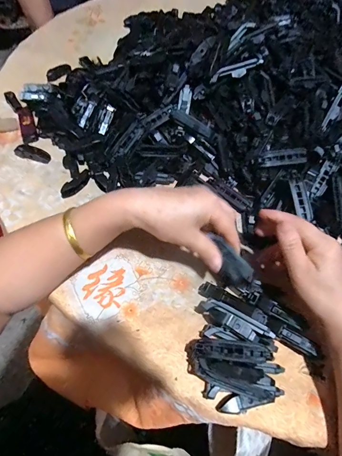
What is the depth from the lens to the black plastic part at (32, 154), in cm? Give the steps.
Edge pixels: (14, 149), (51, 158)
Actual span across the line of sight ≈ 5.5 cm
Span in the image = √((51 − 14)² + (158 − 149)²) = 38 px
Focal length ≈ 290 px
Depth = focal length × actual span / span in the image = 290 × 5.5 / 38 = 42.0 cm
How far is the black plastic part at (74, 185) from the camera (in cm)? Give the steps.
Edge pixels: (61, 195), (90, 174)
Actual span across the line of sight ≈ 5.0 cm
Span in the image = √((90 − 61)² + (195 − 174)²) = 36 px
Depth = focal length × actual span / span in the image = 290 × 5.0 / 36 = 40.3 cm
